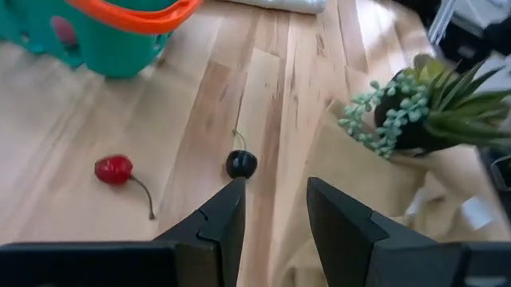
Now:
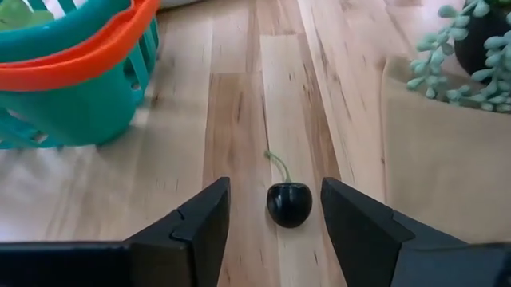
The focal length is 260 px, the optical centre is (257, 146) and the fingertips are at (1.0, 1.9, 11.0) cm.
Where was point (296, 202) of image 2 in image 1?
[247, 164]
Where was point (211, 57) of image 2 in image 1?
[212, 48]
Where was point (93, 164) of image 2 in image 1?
[100, 90]
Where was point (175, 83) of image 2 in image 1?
[180, 56]
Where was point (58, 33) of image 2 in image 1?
out of view
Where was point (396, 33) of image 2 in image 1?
[345, 85]
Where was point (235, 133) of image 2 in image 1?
[216, 109]
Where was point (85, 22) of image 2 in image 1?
out of view
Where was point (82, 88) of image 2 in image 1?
[132, 35]
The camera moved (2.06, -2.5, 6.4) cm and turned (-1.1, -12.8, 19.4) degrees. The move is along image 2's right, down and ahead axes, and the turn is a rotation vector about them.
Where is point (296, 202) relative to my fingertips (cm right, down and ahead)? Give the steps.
Match in image 1: (247, 164)
Lens distortion: small
Without the rotation = (247, 164) rotated by (1.1, 12.8, -19.4) degrees = (310, 152)
Disparity in y = 152 - 202 = -50 px
Pixels from centre = 152 - 146 = 6 px
Depth = (focal length * move down - pixels from centre * move ahead) / disparity = (260 * (-2.5) - 6 * 6.4) / (-50) = (-650 - 38.4) / (-50) = -688.4 / (-50) = 13.8 cm
Right of the camera = (x - centre x) * depth / focal length = (296 - 257) * 13.8 / 260 = 2.1 cm
Down from the camera = (y - centre y) * depth / focal length = (202 - 146) * 13.8 / 260 = 3.0 cm
From the fingertips = (right, down, depth) - fingertips = (2.1, 3.0, 13.8) - (1.0, 1.9, 11.0) = (1.1, 1.1, 2.8) cm
Between the fingers? no
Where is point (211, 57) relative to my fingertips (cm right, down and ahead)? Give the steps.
Match in image 1: (212, 48)
Lens distortion: small
Without the rotation = (212, 48) rotated by (1.1, 12.8, -19.4) degrees = (239, 56)
Disparity in x = 239 - 211 = 28 px
Pixels from centre = 239 - 257 = -18 px
Depth = (focal length * move right - pixels from centre * move ahead) / disparity = (260 * 2.06 - (-18) * 6.4) / 28 = (535.6 - (-115.2)) / 28 = 650.8 / 28 = 23.2 cm
Right of the camera = (x - centre x) * depth / focal length = (211 - 257) * 23.2 / 260 = -4.1 cm
Down from the camera = (y - centre y) * depth / focal length = (57 - 146) * 23.2 / 260 = -7.9 cm
From the fingertips = (right, down, depth) - fingertips = (-4.1, -7.9, 23.2) - (1.0, 1.9, 11.0) = (-5.1, -9.8, 12.2) cm
Between the fingers? no
